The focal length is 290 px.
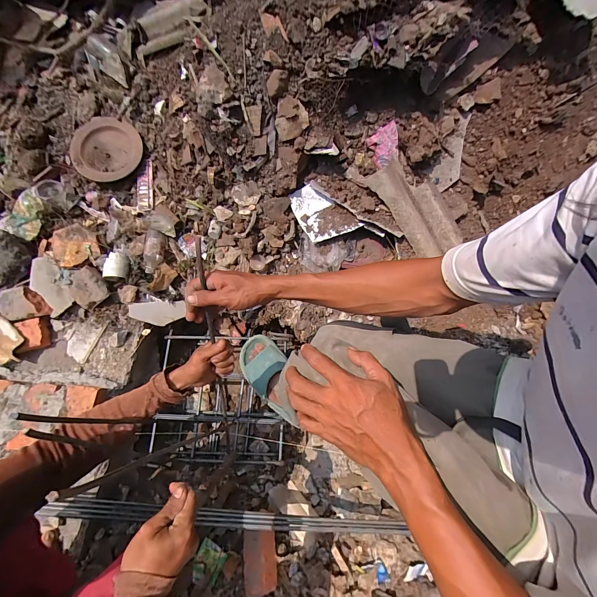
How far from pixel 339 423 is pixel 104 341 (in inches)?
31.19

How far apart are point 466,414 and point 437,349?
0.106 metres

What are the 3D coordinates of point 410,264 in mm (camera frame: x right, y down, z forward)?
(163, -49, 424)

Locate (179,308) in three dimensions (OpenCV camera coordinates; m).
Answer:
(-0.351, 0.030, 0.856)

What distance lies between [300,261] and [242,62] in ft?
1.544

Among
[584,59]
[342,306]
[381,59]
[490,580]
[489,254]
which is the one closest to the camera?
[490,580]

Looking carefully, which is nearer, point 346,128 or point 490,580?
point 490,580

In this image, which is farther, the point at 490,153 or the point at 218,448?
the point at 218,448

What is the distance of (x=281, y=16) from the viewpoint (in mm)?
620

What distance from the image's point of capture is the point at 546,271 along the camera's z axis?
0.913ft

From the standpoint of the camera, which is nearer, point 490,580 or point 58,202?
point 490,580

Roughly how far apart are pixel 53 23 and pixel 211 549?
75.45 inches

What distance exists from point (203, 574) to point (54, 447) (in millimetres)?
503

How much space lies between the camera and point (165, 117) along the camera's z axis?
83.0 centimetres

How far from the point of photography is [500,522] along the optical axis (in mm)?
315

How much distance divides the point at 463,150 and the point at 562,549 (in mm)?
766

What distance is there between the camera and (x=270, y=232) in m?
0.781

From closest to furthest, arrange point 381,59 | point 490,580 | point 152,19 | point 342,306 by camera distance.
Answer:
point 490,580
point 342,306
point 381,59
point 152,19

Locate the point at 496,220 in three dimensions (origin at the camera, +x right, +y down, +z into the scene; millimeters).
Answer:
(547, -216, 805)

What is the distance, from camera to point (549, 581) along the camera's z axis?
0.298 meters

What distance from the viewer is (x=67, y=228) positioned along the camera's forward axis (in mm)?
838

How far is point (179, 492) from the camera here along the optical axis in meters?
0.387

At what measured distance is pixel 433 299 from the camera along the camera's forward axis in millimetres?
410
